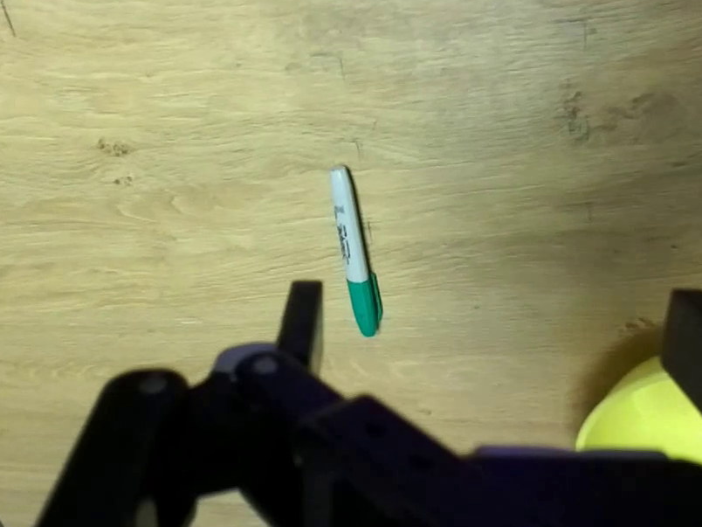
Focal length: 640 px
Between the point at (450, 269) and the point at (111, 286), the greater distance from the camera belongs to the point at (111, 286).
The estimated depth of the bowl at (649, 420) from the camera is 488 mm.
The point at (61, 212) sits 532 mm from the camera.
